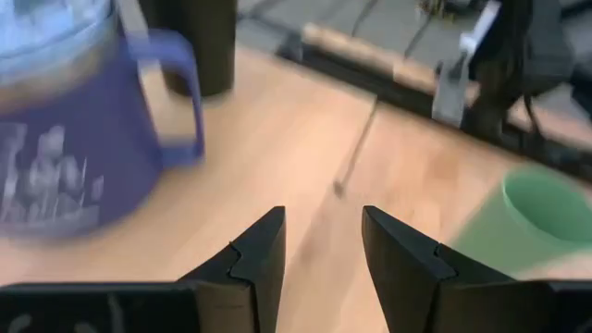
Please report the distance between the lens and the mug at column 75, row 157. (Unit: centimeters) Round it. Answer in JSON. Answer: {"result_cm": 14}
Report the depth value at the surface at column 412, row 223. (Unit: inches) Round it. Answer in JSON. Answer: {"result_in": 15}
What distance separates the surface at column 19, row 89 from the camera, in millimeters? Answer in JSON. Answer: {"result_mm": 108}
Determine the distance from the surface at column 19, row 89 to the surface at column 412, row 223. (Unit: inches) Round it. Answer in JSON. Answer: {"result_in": 15}
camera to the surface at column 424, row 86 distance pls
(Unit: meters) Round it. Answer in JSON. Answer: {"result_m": 0.56}
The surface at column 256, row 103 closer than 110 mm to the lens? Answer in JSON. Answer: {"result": false}
